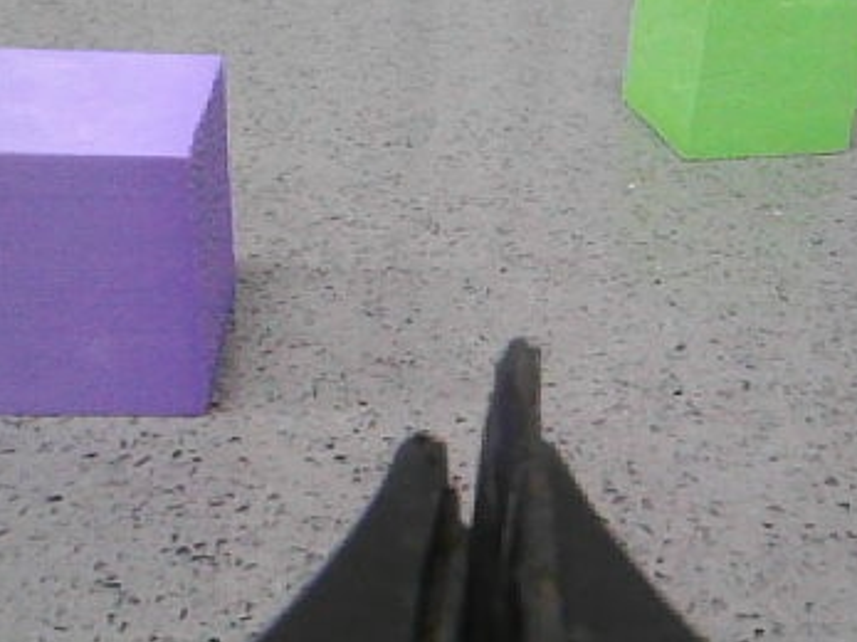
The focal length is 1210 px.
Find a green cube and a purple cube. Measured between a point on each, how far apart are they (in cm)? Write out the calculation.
Green cube: at (749, 20), depth ≈ 38.3 cm
Purple cube: at (48, 183), depth ≈ 23.1 cm
Difference across the image ≈ 17.6 cm
Depth difference = 38.3 − 23.1 = 15.2 cm
Straight-line distance = √(difference across the image² + depth difference²) = √(17.6² + 15.2²) = 23.3 cm
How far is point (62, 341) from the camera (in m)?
0.25
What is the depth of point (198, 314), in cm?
24.8
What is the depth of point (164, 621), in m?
0.20
